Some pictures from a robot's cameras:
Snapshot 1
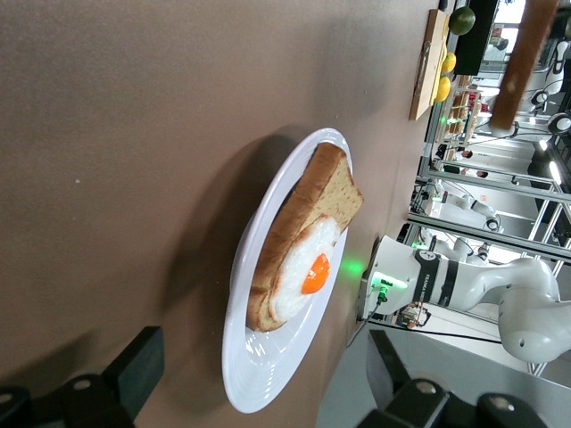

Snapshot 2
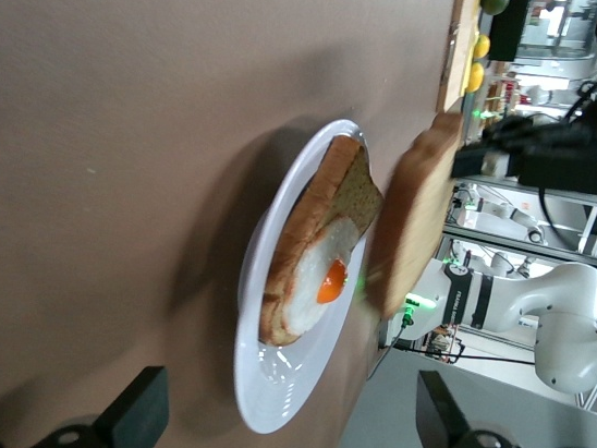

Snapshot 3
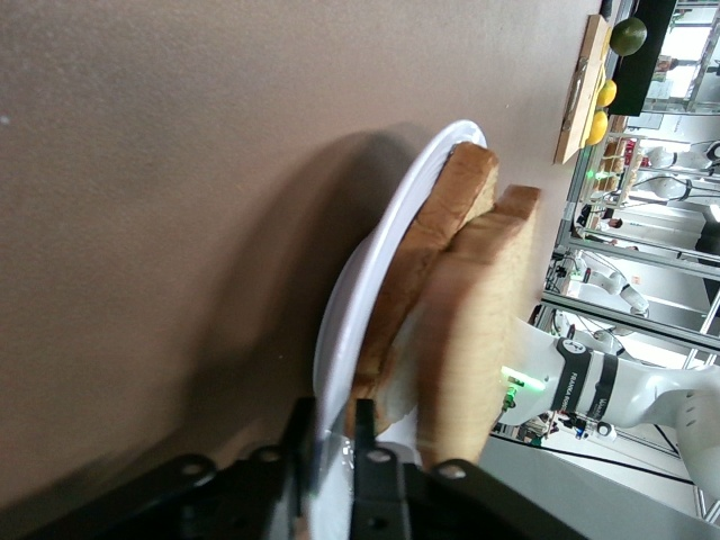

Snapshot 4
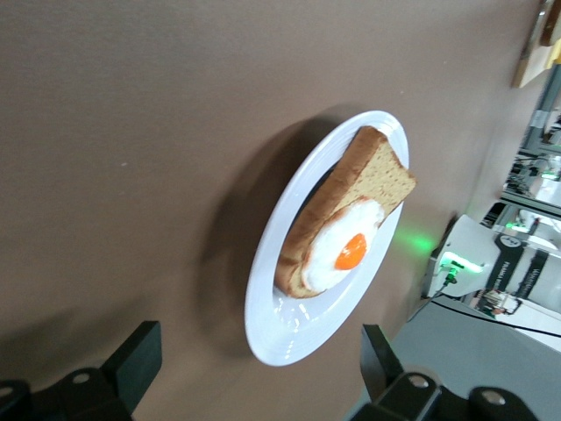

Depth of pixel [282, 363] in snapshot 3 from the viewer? 177 mm
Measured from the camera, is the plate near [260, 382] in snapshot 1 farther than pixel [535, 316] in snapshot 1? no
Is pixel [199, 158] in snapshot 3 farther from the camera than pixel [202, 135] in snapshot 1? no
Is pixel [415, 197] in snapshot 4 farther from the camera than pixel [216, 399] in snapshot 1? yes
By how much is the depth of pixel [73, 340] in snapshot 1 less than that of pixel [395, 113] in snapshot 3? 67 mm
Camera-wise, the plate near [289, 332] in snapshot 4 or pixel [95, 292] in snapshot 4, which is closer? pixel [95, 292] in snapshot 4
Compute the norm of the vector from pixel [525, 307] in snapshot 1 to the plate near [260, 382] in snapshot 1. 677 mm
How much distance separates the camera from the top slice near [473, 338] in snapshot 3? 167 mm
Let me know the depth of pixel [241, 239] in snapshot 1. 234 mm
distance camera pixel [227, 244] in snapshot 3 133 mm
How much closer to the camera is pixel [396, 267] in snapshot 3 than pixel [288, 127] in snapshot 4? 50 mm
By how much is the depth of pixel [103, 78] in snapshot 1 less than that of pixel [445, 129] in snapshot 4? 366 mm
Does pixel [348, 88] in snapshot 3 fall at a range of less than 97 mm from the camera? no
